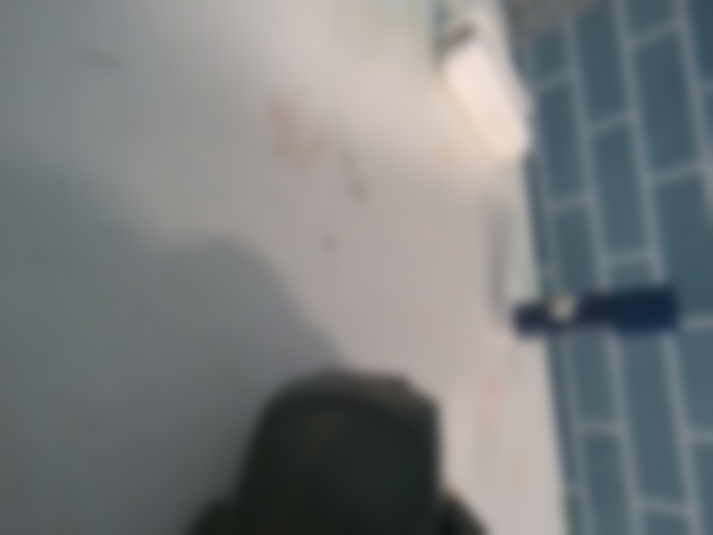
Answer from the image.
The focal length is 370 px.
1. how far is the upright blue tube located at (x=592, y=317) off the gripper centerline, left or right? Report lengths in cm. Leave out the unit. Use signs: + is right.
15.9
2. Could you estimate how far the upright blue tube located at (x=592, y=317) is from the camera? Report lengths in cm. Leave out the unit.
22.3
